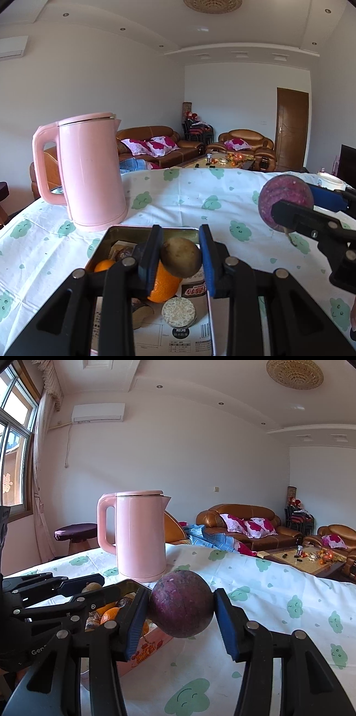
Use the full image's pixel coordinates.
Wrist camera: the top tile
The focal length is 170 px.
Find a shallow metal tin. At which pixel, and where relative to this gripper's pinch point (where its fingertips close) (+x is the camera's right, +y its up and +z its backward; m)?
(141, 230), offset (-0.060, -0.041, -0.126)

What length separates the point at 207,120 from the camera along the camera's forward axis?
436.7cm

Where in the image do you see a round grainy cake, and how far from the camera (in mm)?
(179, 312), 126 mm

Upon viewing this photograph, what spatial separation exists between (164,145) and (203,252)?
2.966 metres

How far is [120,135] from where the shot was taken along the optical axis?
262.5 cm

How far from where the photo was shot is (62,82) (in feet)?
5.509

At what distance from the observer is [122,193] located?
363 mm

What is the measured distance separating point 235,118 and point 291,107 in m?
1.576

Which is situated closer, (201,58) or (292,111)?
(292,111)

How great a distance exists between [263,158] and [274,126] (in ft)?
4.064

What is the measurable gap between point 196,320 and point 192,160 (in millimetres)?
2822

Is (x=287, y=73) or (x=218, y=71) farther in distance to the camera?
(x=218, y=71)

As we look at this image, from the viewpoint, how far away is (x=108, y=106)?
8.230 ft

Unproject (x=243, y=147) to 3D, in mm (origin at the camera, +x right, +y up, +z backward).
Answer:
(1367, 654, -3299)

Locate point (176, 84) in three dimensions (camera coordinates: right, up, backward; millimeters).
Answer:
(-56, 2536, -4051)

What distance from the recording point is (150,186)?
0.442 meters

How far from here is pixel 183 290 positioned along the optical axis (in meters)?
0.183

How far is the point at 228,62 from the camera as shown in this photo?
3607mm

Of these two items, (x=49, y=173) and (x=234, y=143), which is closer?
(x=49, y=173)
